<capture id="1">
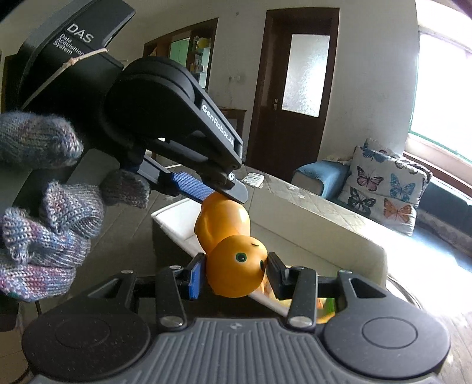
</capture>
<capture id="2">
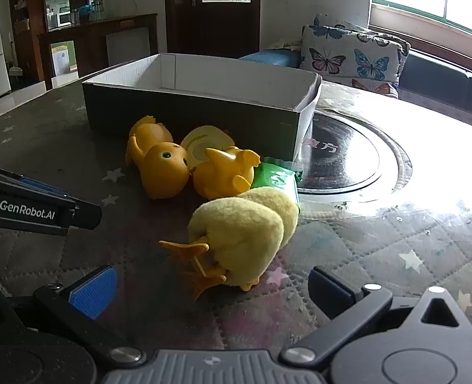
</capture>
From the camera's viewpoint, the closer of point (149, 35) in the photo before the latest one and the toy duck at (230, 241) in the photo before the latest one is the toy duck at (230, 241) in the photo before the latest one.
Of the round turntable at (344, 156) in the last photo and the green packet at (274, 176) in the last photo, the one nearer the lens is the green packet.
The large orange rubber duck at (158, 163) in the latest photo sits 0.227 metres from the camera.
